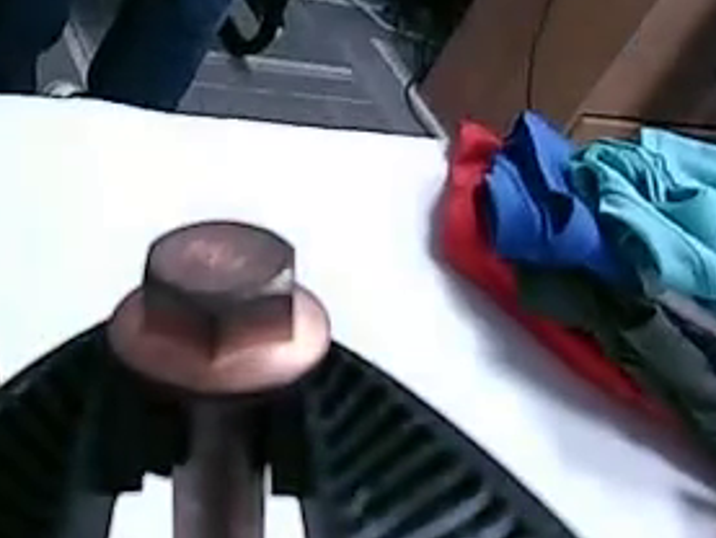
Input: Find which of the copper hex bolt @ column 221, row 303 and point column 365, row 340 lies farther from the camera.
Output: point column 365, row 340
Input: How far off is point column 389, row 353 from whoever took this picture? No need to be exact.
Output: 0.50 metres
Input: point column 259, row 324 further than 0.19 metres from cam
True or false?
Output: false
